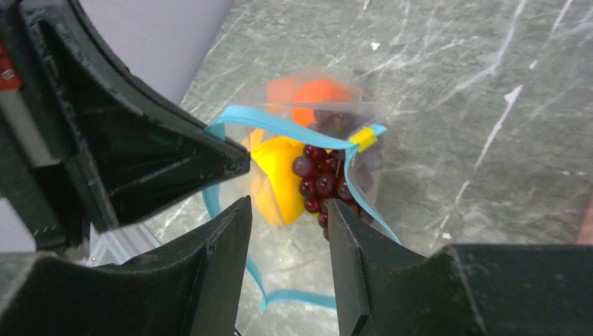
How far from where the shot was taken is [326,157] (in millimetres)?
280

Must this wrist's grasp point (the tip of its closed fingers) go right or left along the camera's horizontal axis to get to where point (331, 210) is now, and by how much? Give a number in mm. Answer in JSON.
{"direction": "right", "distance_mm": 18}

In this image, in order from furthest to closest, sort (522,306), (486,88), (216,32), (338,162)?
(216,32) → (486,88) → (338,162) → (522,306)

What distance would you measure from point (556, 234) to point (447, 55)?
0.724 ft

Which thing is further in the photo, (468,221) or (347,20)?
(347,20)

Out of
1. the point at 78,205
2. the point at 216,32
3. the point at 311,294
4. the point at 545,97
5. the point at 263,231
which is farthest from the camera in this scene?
the point at 216,32

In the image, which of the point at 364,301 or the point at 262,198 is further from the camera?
the point at 262,198

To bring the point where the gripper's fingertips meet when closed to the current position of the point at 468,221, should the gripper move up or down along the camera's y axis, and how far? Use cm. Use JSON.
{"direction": "down", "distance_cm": 3.8}

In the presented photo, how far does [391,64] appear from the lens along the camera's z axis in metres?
0.393

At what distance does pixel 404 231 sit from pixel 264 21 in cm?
41.6

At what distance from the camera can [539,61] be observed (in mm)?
313

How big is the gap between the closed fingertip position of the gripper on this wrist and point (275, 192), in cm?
15.3

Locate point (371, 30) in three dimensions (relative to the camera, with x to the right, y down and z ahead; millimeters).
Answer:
(97, -188, 418)

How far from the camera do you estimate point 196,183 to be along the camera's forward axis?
17.3cm

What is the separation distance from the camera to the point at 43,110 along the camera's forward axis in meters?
0.099

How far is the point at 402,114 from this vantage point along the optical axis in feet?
1.217

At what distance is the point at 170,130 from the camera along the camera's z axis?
14.4 cm

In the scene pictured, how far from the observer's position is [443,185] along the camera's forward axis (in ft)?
1.086

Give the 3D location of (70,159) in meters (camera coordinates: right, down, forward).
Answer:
(-0.090, -0.003, 0.117)

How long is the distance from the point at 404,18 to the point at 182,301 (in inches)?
17.07

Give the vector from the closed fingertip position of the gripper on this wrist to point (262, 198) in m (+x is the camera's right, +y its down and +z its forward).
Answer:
(-0.034, 0.013, 0.156)

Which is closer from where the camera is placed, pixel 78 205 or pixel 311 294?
pixel 78 205

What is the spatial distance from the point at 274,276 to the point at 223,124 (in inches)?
11.54

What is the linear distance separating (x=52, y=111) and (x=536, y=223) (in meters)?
0.365

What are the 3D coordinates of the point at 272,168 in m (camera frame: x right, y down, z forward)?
(-0.030, 0.002, 0.304)

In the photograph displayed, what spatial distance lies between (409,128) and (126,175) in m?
0.309

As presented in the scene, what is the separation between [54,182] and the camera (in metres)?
0.121
